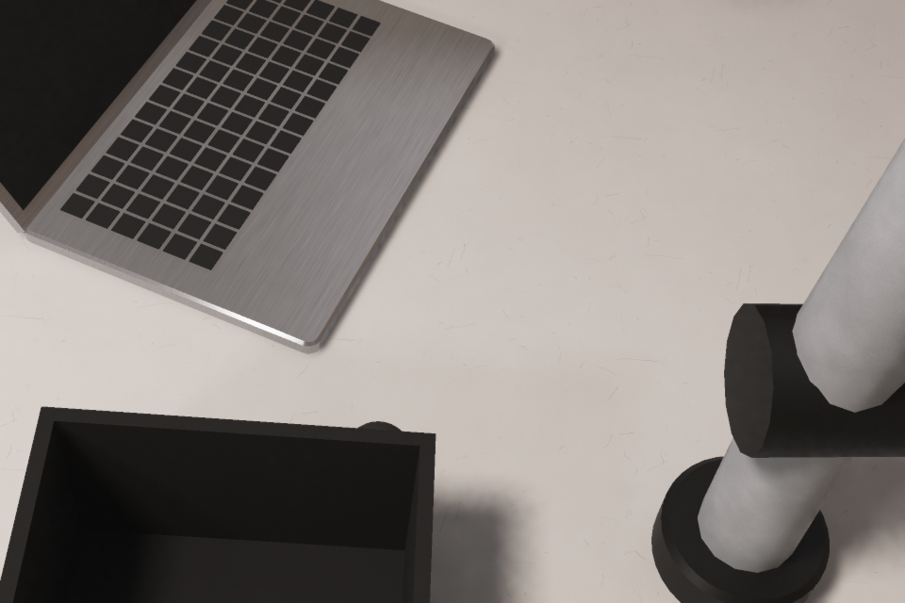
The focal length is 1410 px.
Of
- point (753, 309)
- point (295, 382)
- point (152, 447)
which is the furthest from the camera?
point (295, 382)

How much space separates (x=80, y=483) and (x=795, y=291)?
0.49 m

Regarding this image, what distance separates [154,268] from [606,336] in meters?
0.29

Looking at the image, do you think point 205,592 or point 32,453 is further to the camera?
point 205,592

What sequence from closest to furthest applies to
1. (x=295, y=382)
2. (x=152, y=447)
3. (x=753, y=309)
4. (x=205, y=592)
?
(x=753, y=309), (x=152, y=447), (x=205, y=592), (x=295, y=382)

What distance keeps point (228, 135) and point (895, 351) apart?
528 mm

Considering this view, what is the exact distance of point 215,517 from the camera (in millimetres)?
787

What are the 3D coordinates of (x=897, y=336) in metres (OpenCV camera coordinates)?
(0.187, 0.015, 0.593)

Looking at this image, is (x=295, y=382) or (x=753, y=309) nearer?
(x=753, y=309)

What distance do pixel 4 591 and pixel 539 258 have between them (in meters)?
0.43

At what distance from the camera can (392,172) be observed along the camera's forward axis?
0.97 m

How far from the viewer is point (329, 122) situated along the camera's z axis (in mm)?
997

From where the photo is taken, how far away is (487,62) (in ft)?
3.46

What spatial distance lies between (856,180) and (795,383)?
424mm

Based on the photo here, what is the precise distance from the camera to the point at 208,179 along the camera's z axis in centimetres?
95.4

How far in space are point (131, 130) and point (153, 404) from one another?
217mm

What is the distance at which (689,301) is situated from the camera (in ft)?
3.10

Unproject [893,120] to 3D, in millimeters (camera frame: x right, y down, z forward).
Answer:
(333, -137, 1068)

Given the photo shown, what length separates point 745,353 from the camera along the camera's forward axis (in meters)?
0.69

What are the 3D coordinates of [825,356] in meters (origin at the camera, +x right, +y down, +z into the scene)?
(0.165, 0.024, 0.628)

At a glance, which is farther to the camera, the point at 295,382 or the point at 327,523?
the point at 295,382

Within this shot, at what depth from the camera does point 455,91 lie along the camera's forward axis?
1026mm

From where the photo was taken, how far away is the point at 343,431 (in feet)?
2.37
